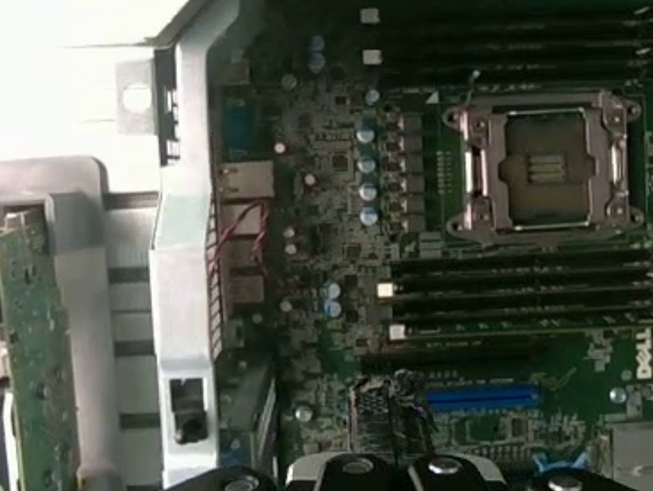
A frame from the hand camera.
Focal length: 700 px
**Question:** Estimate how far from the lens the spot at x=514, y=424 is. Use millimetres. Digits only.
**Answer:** 369

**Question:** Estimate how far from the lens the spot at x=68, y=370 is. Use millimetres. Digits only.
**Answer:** 364

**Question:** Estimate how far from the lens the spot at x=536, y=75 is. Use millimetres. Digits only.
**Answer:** 351

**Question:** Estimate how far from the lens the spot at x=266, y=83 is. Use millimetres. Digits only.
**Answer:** 354

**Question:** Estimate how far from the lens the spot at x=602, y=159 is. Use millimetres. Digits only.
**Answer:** 351

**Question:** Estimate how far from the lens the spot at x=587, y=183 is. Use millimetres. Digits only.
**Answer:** 354

